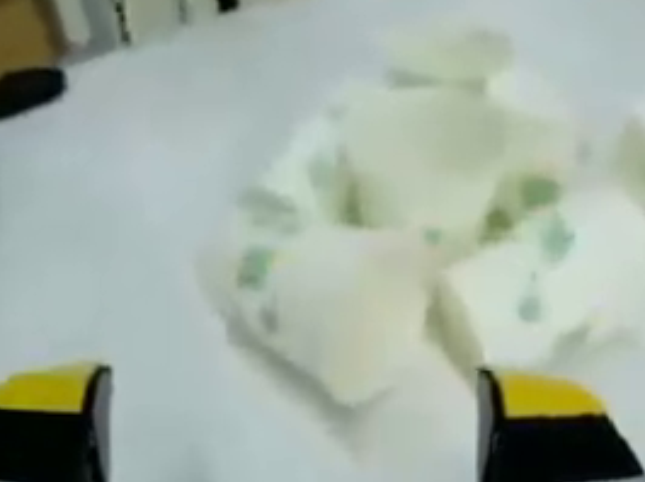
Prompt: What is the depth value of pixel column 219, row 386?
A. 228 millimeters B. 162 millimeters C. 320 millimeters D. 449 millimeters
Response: A

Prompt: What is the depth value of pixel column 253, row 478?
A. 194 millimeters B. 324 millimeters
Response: A

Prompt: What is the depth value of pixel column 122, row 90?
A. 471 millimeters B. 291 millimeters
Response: A

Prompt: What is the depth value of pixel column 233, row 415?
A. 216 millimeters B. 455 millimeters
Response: A

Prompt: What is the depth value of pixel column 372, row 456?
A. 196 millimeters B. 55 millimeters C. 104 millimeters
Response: A

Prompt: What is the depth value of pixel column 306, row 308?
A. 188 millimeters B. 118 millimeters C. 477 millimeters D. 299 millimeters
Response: A

